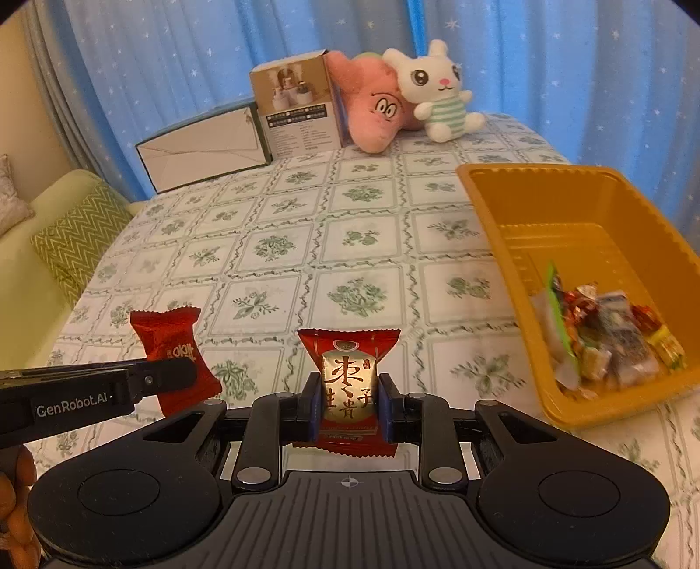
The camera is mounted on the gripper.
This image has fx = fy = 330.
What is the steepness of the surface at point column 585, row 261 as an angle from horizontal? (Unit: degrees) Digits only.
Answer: 1
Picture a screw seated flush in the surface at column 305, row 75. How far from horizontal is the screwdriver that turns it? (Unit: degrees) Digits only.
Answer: 2
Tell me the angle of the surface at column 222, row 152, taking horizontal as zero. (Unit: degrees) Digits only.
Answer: 85
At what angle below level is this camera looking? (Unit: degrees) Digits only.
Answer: 44
